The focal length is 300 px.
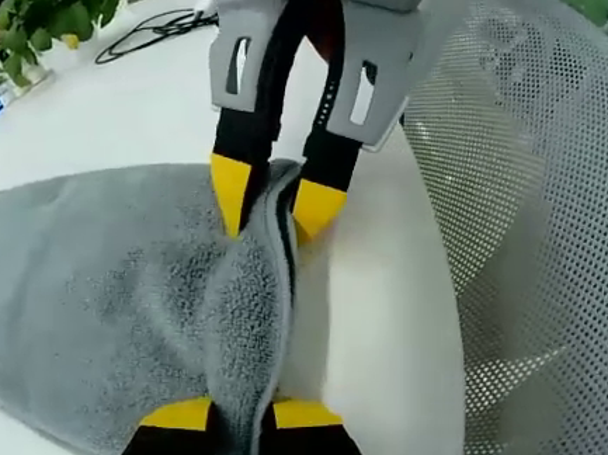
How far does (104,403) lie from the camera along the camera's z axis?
0.298 ft

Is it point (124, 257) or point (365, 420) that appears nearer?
point (365, 420)

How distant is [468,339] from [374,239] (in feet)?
0.248

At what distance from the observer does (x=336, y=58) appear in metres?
0.107

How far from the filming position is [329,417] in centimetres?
8.1

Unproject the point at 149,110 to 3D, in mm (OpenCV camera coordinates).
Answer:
(-151, -125, 259)

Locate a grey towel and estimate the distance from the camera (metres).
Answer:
(80, 288), 0.121 metres

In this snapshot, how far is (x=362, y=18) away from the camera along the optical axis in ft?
0.308

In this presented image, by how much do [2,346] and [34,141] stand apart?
321 mm

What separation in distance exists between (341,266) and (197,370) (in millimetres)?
87

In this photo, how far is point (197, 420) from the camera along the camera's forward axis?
0.074 metres

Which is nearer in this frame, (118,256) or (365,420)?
(365,420)

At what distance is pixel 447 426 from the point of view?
0.342 feet

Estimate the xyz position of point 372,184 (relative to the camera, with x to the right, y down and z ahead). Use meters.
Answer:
(0.045, -0.028, 0.188)

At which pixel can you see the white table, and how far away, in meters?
(136, 104), 0.272 meters

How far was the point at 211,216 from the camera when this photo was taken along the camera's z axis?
156mm

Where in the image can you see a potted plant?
(52, 6)

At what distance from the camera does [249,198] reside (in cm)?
14.1

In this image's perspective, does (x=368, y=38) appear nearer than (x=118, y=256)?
Yes

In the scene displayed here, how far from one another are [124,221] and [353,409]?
15.7 centimetres
